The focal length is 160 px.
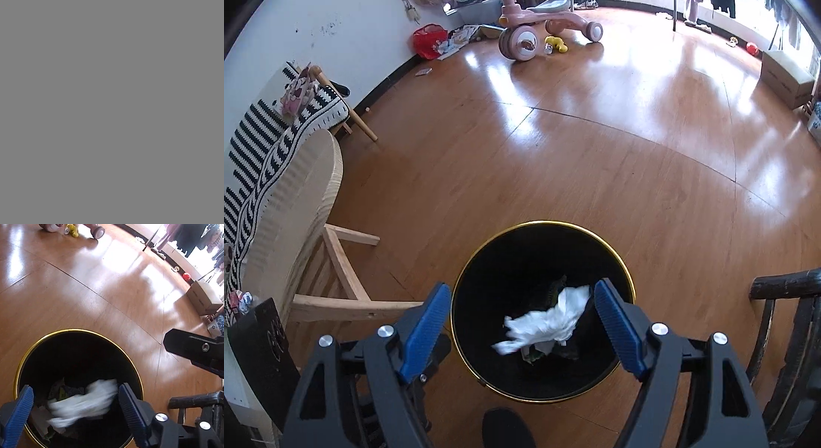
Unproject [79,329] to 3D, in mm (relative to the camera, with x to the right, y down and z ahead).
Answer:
(-61, -12, 303)

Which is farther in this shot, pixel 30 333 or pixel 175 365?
pixel 175 365

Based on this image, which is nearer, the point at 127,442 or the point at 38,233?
the point at 127,442

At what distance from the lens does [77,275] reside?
0.86 metres

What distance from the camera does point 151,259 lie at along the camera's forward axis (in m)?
2.06

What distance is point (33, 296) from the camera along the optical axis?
23.97 inches

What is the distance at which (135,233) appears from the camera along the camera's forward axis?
98.74 inches

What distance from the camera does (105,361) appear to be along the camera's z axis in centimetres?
36.6

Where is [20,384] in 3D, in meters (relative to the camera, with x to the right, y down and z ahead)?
(-0.139, 0.074, 0.209)

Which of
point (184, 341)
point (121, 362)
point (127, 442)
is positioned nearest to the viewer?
point (184, 341)

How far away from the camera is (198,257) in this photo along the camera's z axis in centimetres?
239.1

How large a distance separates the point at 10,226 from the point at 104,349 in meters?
1.26

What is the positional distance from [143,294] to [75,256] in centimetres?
56.9

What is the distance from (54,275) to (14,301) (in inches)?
11.55

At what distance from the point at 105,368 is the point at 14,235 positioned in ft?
3.61

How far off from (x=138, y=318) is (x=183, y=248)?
1.69m

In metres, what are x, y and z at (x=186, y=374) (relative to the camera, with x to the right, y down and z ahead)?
(0.516, 0.243, 0.975)

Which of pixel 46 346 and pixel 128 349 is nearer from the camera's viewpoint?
pixel 46 346

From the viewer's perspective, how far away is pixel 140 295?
1144 millimetres

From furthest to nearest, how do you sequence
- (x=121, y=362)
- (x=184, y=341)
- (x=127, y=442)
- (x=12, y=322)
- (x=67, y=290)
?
(x=67, y=290) → (x=12, y=322) → (x=121, y=362) → (x=127, y=442) → (x=184, y=341)

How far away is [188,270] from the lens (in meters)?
2.60

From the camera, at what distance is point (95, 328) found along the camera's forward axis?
71.1 centimetres

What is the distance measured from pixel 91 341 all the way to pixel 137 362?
46.1cm
